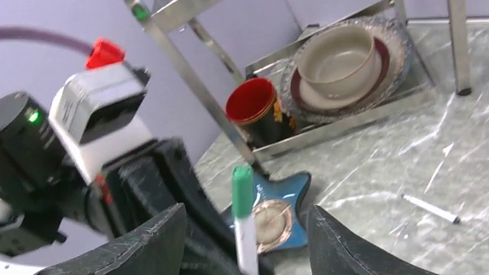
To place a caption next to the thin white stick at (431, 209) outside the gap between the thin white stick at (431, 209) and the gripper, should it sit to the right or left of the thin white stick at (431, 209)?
right

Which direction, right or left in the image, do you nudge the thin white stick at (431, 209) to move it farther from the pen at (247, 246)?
right

